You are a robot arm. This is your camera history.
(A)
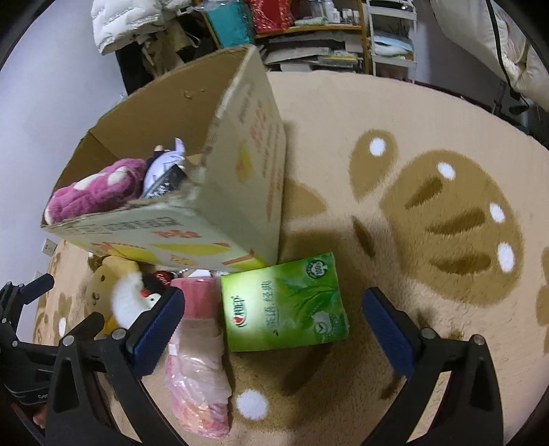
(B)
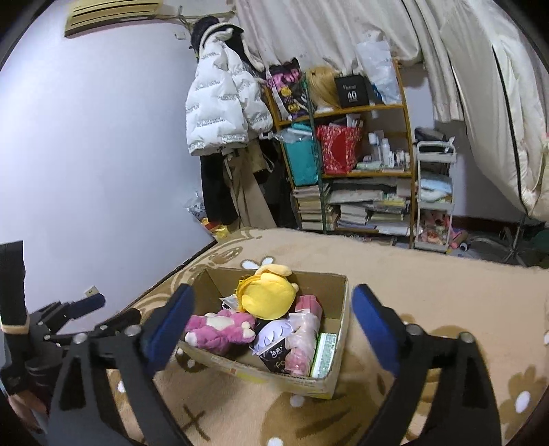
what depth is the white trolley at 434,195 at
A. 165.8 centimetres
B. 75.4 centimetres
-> B.
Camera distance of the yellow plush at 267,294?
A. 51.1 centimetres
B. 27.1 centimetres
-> B.
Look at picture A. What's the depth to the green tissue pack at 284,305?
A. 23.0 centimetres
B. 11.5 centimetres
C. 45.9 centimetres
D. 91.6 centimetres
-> B.
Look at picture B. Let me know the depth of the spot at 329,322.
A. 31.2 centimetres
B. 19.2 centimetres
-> A.
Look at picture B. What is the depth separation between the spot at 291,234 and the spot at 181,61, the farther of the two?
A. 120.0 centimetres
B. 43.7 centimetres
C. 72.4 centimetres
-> B.
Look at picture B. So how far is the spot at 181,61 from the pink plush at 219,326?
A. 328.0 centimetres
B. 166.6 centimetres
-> B.
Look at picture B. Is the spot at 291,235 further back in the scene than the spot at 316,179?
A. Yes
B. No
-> B.
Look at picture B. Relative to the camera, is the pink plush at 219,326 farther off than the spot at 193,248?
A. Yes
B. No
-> B.
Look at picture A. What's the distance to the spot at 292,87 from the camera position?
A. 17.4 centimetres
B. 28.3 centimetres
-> B.
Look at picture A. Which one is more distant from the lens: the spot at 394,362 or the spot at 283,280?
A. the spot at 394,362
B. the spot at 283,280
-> B.
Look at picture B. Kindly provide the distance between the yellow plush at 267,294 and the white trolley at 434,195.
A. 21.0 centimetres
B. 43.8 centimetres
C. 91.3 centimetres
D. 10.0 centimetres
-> C.
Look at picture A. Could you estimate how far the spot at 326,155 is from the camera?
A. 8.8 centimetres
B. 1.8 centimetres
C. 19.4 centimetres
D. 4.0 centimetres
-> C.
